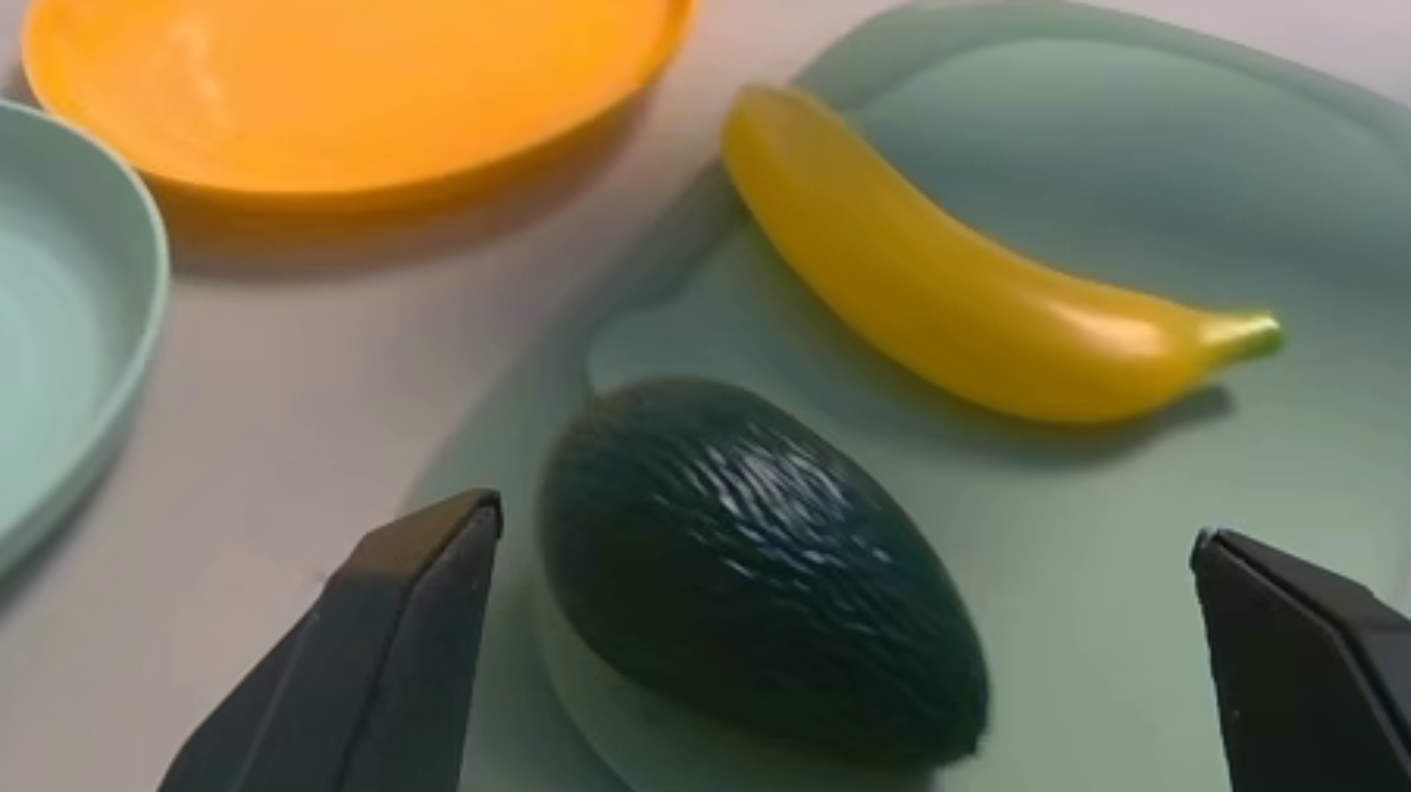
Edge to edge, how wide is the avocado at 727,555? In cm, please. About 5 cm.
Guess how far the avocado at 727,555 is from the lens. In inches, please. About 8 in.
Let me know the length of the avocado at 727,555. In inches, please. About 3 in.
